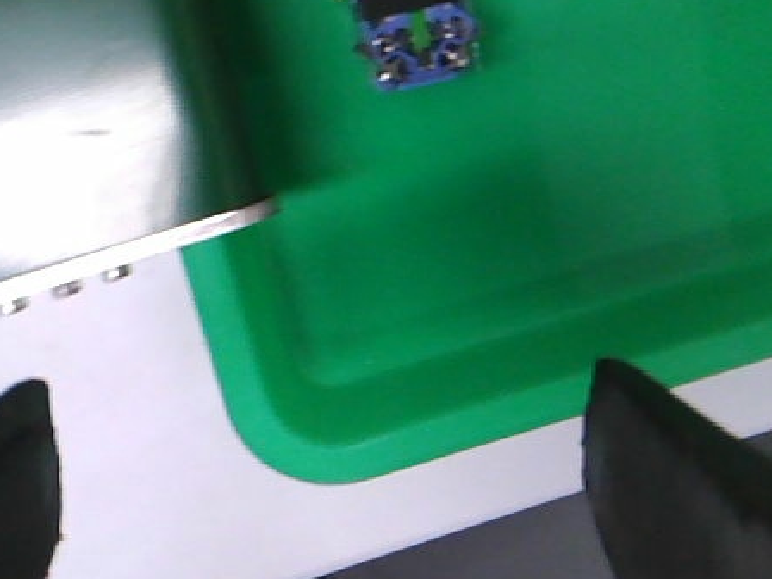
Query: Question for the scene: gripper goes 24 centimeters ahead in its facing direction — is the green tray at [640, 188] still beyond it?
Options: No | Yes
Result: No
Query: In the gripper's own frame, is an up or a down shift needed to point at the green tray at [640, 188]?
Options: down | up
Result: down
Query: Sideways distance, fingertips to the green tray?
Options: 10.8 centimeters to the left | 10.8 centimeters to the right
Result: 10.8 centimeters to the right
